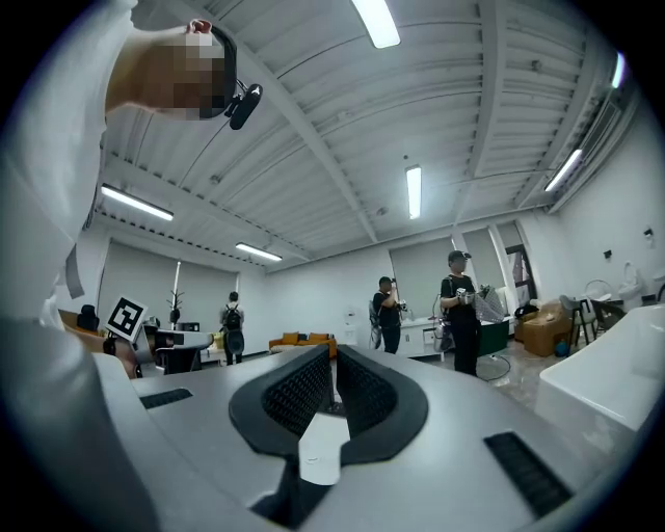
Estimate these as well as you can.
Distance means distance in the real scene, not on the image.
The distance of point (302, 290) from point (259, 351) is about 229 cm.
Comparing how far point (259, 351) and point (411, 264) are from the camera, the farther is point (259, 351).
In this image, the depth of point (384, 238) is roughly 349 cm.
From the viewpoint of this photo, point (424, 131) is 129 cm away.
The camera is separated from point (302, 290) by 429 cm.
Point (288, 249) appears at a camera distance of 352 cm.
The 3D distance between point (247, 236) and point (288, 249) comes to 94 cm.
